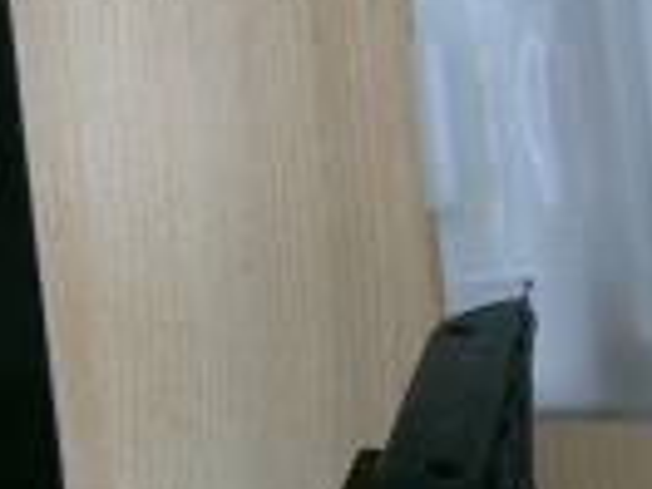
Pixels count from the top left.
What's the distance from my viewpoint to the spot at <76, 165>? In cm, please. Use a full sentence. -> The spot at <76, 165> lies at roughly 20 cm from the camera.
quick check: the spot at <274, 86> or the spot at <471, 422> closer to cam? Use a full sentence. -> Weighing the spot at <274, 86> against the spot at <471, 422> for camera distance, the nearer is the spot at <471, 422>.
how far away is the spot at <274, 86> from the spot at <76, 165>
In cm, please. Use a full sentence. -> As the crow flies, the spot at <76, 165> to the spot at <274, 86> is 4 cm.
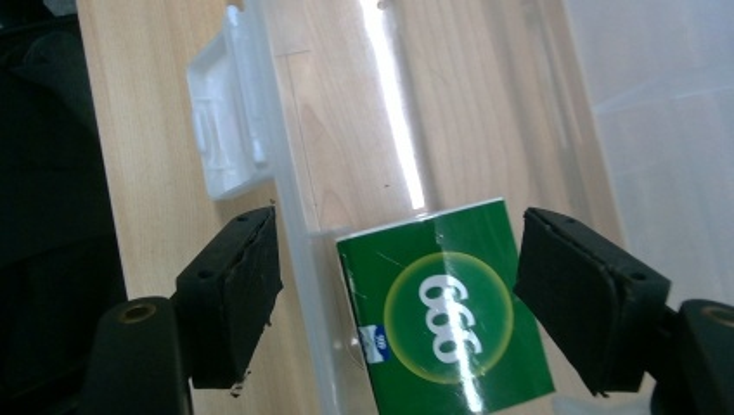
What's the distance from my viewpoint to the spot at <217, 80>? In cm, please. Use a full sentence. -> The spot at <217, 80> lies at roughly 18 cm from the camera.
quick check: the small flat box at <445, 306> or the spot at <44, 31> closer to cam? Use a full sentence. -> Weighing the small flat box at <445, 306> against the spot at <44, 31> for camera distance, the nearer is the small flat box at <445, 306>.
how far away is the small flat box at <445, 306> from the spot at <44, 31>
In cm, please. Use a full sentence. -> As the crow flies, the spot at <44, 31> to the small flat box at <445, 306> is 41 cm.
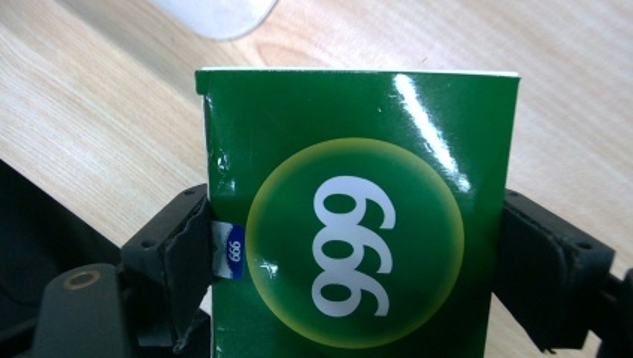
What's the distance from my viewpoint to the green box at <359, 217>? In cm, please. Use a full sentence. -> The green box at <359, 217> lies at roughly 8 cm from the camera.
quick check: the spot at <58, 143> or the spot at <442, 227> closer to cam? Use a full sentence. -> Weighing the spot at <58, 143> against the spot at <442, 227> for camera distance, the nearer is the spot at <442, 227>.
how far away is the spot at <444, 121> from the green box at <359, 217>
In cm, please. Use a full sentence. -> As the crow flies, the green box at <359, 217> to the spot at <444, 121> is 3 cm.
